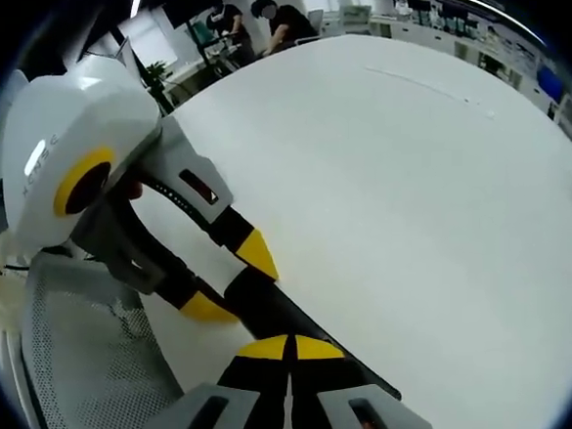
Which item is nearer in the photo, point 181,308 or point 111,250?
point 111,250

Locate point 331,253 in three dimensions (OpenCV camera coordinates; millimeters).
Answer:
(37, 31, 162)

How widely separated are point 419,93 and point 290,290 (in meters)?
0.390

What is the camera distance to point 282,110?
0.311m

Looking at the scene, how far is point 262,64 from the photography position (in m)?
0.568

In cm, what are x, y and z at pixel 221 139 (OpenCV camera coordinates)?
(-10.5, -12.6, 31.2)

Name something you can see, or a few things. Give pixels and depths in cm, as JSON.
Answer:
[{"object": "remote", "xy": [267, 302], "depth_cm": 14.5}]

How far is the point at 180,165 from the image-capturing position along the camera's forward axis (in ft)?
0.346

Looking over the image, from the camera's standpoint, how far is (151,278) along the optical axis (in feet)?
0.359

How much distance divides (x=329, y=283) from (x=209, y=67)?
210.2cm

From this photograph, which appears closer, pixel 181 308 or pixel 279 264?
pixel 181 308

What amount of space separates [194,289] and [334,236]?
0.387 feet

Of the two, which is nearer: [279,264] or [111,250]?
[111,250]

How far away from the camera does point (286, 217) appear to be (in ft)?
0.631

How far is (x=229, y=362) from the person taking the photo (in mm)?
131

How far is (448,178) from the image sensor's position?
0.168 metres

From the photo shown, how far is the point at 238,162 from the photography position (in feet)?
0.856

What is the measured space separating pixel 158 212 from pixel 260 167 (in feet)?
0.531
